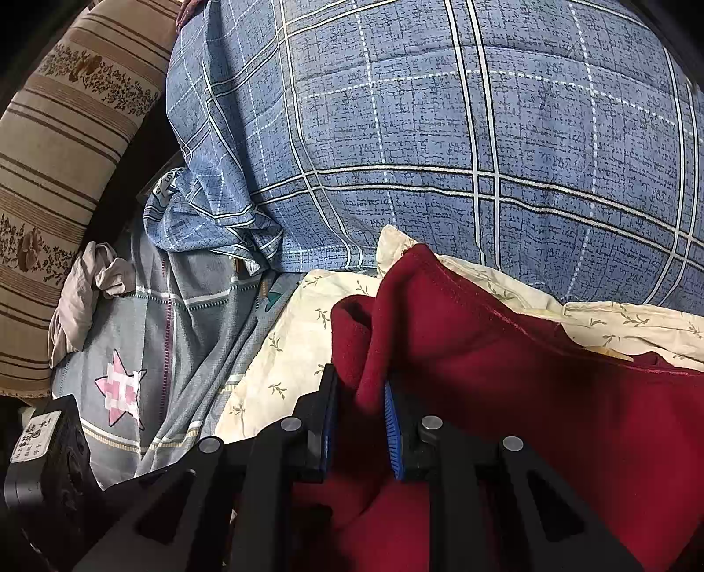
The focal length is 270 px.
Of the grey patterned sheet at (x=176, y=335) and the point at (x=429, y=124), the shallower in depth is the point at (x=429, y=124).
Of the point at (x=327, y=490) and the point at (x=390, y=262), the shallower in depth is the point at (x=327, y=490).
Of the point at (x=573, y=424) and the point at (x=191, y=271), the shallower in depth is the point at (x=573, y=424).
